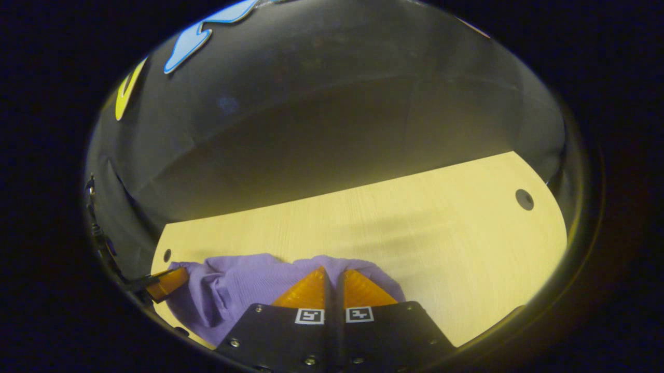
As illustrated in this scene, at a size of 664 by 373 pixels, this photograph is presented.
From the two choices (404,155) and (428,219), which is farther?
(404,155)

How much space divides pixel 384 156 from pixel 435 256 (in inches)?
6.89

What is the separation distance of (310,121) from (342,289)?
0.655ft

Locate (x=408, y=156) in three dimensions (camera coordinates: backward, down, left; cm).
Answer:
(-24.3, -6.2, -12.1)

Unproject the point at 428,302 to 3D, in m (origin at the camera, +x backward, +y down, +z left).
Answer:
(-0.118, 0.138, -0.104)

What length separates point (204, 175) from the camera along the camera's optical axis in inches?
9.38

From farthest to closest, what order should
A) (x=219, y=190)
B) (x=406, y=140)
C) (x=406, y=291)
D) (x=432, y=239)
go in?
1. (x=219, y=190)
2. (x=406, y=140)
3. (x=432, y=239)
4. (x=406, y=291)

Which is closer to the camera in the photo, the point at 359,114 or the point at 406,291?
the point at 406,291

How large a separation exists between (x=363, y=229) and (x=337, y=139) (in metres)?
0.143

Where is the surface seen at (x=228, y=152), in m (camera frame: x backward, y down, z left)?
(-0.210, -0.065, 0.157)

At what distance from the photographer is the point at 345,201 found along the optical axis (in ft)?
0.879

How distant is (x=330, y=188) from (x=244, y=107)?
0.651 ft

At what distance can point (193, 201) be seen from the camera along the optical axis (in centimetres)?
29.1

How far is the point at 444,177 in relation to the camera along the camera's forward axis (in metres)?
0.250

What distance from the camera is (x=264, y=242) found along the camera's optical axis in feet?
0.799

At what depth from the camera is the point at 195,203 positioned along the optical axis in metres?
0.295

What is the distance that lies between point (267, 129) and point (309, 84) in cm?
8.4

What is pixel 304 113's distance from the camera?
0.587ft

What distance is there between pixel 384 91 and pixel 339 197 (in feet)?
0.638

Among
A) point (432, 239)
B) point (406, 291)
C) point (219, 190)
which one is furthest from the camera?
point (219, 190)

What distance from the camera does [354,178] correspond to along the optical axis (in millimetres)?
271

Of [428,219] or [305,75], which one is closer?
[305,75]

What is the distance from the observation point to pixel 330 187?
0.932 feet
